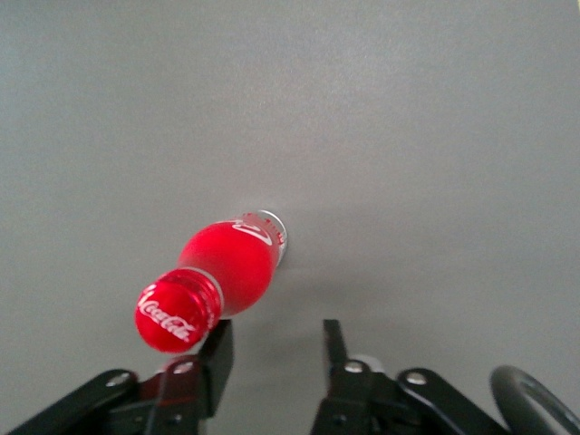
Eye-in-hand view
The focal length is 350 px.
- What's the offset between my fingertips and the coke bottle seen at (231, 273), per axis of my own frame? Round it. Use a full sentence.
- The end effector reaches the coke bottle seen at (231, 273) with its fingertips after moving 2 centimetres to the left, 3 centimetres up and 0 centimetres back.
